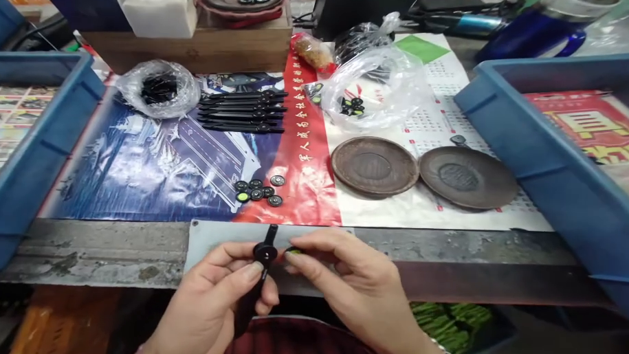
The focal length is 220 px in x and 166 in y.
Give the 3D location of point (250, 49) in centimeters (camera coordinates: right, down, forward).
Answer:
(-10.6, -29.1, 34.0)

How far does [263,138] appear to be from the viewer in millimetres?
335

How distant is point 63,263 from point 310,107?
17.93 inches

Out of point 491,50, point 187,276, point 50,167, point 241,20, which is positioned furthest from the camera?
point 491,50

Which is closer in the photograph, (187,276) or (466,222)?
(187,276)

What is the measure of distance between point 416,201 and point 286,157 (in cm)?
19.0

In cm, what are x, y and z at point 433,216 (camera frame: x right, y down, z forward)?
(14.4, 6.6, 34.4)

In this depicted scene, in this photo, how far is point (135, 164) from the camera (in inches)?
10.32

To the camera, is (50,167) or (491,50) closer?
(50,167)

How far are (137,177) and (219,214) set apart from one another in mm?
144

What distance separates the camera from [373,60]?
0.322 meters

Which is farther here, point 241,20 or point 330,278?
point 241,20

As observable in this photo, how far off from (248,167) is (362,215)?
17.3cm

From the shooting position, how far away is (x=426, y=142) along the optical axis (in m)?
0.402

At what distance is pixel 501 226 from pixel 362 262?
0.255m

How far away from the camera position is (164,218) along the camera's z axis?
0.245 metres

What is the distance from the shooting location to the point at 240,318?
19.4 centimetres

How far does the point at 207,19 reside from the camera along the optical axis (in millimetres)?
293

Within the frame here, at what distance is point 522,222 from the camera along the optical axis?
0.371m

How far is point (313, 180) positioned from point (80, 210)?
12.84 inches

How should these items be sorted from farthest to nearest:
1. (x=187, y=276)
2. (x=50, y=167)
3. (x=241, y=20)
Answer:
(x=241, y=20), (x=50, y=167), (x=187, y=276)

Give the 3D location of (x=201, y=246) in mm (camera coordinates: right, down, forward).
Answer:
(-133, 111, 239)

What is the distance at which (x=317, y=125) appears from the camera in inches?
14.65
